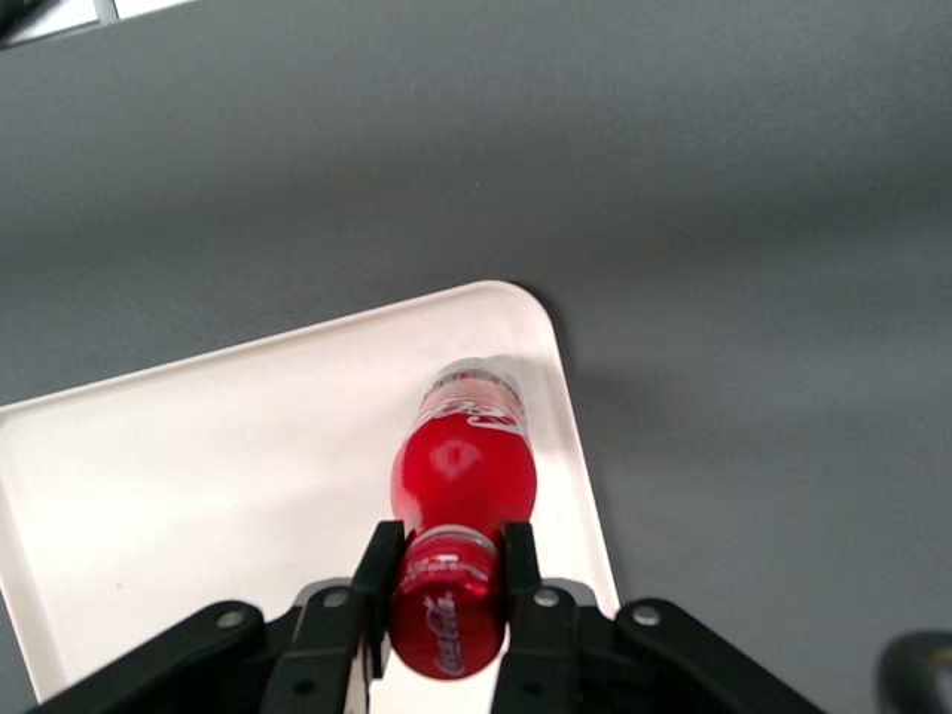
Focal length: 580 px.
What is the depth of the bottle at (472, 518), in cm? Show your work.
True size ≈ 3.6 cm
Edges: (398, 518), (526, 519)
Size in the image = √((526 - 398)² + (519 - 518)²) = 128 px
Depth = focal length × true size / size in the image = 580 × 3.6 / 128 = 16.3 cm
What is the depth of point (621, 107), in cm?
29.8
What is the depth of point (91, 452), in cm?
34.8
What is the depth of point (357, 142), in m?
0.313
